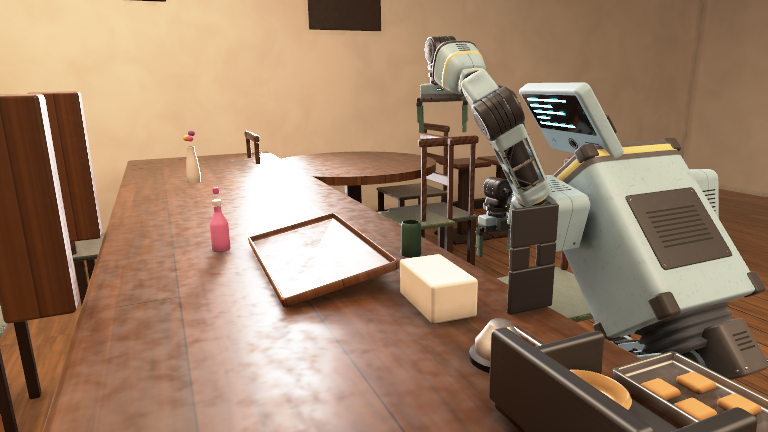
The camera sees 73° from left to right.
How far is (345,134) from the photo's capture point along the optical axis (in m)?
4.649

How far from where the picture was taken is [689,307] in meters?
1.172

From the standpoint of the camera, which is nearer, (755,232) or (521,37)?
(755,232)

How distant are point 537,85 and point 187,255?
1.148 m

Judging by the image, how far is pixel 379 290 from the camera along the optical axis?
129.5cm

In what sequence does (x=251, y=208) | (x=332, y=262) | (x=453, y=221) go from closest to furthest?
(x=332, y=262) → (x=251, y=208) → (x=453, y=221)

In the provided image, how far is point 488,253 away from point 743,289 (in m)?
2.691

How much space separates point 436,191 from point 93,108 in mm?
2607

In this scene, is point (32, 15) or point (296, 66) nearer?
point (32, 15)

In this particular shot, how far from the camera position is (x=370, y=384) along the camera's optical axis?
892 mm

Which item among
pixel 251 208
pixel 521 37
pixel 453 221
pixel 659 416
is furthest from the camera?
pixel 521 37

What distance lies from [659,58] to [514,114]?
5.794m

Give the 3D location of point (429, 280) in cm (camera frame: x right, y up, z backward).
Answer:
(9.7, -13.8, -111.1)

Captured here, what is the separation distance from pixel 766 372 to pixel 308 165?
102.16 inches

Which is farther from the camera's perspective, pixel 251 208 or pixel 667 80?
pixel 667 80

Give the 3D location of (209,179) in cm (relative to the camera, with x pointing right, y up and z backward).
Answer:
(-96.3, 20.1, -287.3)

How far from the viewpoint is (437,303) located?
3.586 ft

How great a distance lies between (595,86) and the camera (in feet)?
18.575

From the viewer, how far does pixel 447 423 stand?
0.787 meters

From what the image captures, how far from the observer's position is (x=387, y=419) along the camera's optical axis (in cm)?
79.8

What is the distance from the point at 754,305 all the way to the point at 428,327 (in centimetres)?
276.0

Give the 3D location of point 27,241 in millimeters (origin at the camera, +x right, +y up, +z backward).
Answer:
(-766, -55, -1119)

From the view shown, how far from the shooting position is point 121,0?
375.2 centimetres
